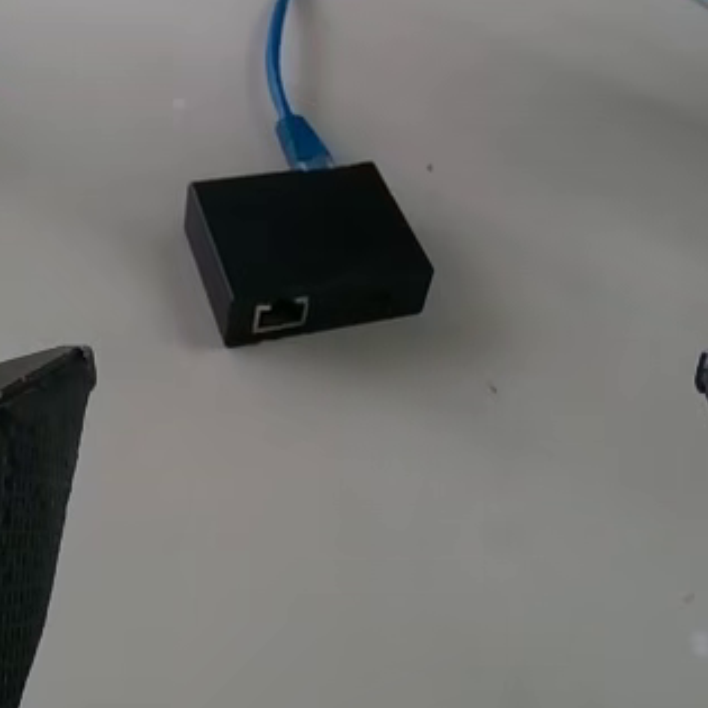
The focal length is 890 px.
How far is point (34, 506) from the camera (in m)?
0.082
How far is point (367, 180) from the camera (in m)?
0.234
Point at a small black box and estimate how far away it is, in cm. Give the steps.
Location: (304, 252)
Edges: (199, 267), (409, 230)
Apparent size = √((409 - 199)² + (267 - 230)²) = 213 px
Physical size ≈ 5.3 cm
Distance from the camera = focal length · physical size / apparent size = 890 · 5.3 / 213 = 22.1 cm
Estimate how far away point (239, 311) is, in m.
0.205
